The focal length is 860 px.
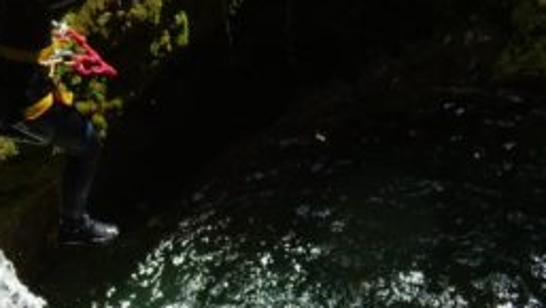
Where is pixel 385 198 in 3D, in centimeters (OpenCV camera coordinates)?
(103, 41, 786)

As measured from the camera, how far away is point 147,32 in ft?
22.3

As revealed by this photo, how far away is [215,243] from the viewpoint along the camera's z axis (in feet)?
24.6

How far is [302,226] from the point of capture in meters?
7.62

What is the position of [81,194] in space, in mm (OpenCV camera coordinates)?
(-1188, 250, 5290)

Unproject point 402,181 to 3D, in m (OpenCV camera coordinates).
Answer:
(1.21, 0.26, 8.02)

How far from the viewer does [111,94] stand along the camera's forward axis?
6671mm

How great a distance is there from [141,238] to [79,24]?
7.33ft

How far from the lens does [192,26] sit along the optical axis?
7300mm

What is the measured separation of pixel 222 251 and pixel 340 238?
1.04 meters

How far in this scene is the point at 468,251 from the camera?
7.31 metres

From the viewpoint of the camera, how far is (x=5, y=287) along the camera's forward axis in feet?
19.9

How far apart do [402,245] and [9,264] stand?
128 inches

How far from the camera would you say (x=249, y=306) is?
6.93 meters

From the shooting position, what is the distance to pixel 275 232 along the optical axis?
7.57 meters
